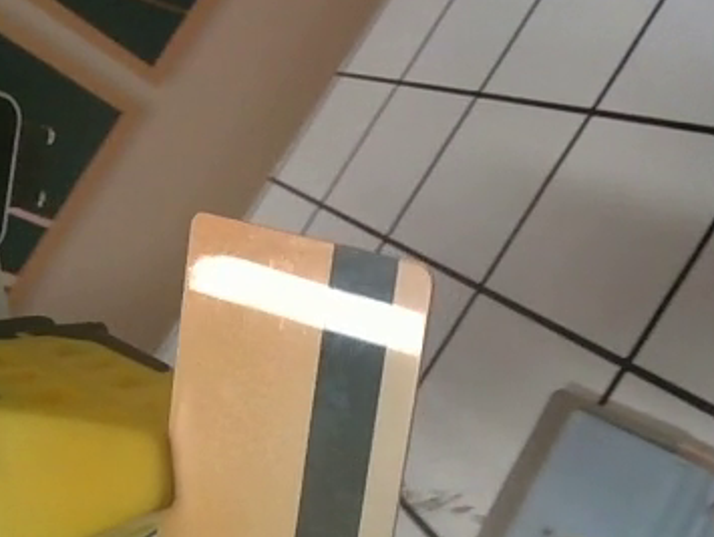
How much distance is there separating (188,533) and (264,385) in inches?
1.44

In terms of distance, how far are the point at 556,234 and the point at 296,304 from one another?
0.25m

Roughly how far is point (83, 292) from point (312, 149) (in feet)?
0.74

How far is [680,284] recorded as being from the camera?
28.9 centimetres

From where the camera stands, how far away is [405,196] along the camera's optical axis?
470 mm

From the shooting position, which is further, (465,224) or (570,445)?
(465,224)

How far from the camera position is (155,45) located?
63.5cm

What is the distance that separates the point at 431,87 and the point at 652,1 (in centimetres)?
16.0

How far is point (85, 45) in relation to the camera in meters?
0.62

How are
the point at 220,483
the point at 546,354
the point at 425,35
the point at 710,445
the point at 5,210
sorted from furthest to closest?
the point at 425,35 → the point at 546,354 → the point at 710,445 → the point at 5,210 → the point at 220,483

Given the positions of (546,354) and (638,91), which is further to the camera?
(638,91)

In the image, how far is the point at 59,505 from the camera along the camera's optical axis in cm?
14.6

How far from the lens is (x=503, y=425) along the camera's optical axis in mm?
322

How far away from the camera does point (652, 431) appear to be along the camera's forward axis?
0.27 metres

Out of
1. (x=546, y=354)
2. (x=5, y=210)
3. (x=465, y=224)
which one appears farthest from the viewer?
(x=465, y=224)

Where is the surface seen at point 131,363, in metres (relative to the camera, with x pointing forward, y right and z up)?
(0.188, -0.053, -0.022)

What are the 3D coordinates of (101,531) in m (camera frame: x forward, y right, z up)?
(0.147, -0.047, -0.049)

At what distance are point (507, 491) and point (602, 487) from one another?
0.141ft

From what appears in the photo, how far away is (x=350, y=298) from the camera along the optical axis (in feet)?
0.40

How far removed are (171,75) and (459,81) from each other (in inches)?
10.47

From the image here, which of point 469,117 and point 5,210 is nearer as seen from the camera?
point 5,210

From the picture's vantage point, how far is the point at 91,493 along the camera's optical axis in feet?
0.48

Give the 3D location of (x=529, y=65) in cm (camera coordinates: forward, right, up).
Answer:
(43.5, 9.5, 11.1)
